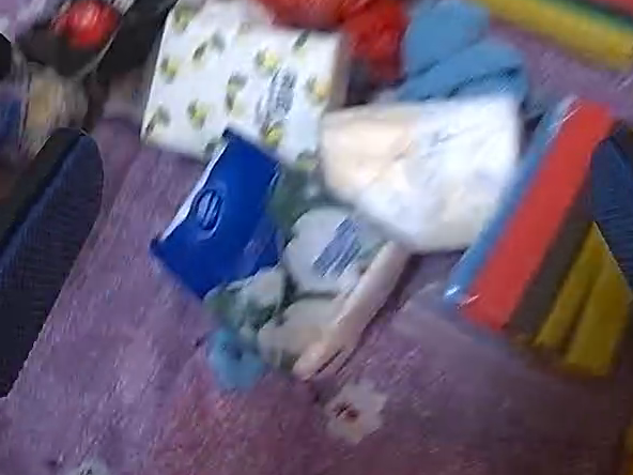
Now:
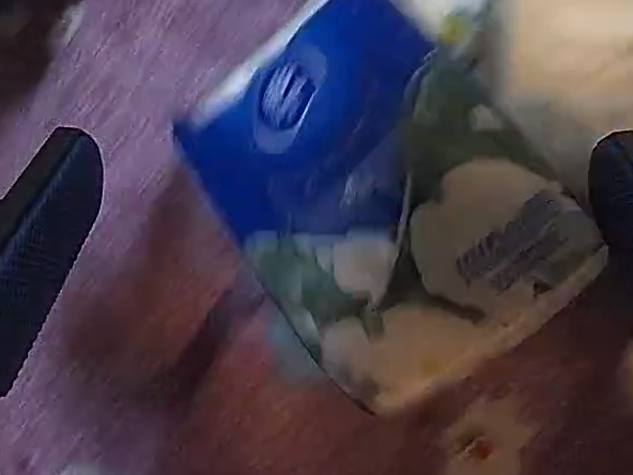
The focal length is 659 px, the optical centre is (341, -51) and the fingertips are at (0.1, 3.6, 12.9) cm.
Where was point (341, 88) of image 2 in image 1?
[238, 194]
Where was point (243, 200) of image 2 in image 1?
[195, 274]
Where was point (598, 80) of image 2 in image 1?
[379, 180]
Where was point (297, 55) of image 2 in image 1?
[212, 185]
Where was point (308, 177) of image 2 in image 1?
[228, 249]
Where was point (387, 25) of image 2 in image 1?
[260, 160]
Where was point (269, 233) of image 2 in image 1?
[215, 289]
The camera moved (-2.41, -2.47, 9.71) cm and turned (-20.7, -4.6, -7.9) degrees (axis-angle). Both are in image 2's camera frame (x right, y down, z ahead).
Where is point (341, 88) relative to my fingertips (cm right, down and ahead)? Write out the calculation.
In image 1: (238, 194)
Lens distortion: too large to triangulate
Depth by eye ≈ 11.6 cm
Right of the camera = (x - centre x) · depth / focal length = (341 - 341) · 11.6 / 659 = 0.0 cm
Down from the camera = (y - centre y) · depth / focal length = (88 - (-51)) · 11.6 / 659 = 2.4 cm
From the fingertips = (right, down, depth) - fingertips = (0.0, 2.4, 11.6) - (0.1, 3.6, 12.9) = (-0.1, -1.2, -1.3) cm
Between the fingers? maybe
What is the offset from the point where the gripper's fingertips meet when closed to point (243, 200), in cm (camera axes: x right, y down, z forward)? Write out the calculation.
In image 1: (195, 274)
Lens distortion: too large to triangulate
Depth by eye ≈ 11.6 cm
Right of the camera ≈ -1.8 cm
Down from the camera ≈ 4.7 cm
From the fingertips = (right, down, depth) - fingertips = (-1.8, 4.7, 11.6) - (0.1, 3.6, 12.9) = (-1.9, 1.1, -1.3) cm
Between the fingers? yes
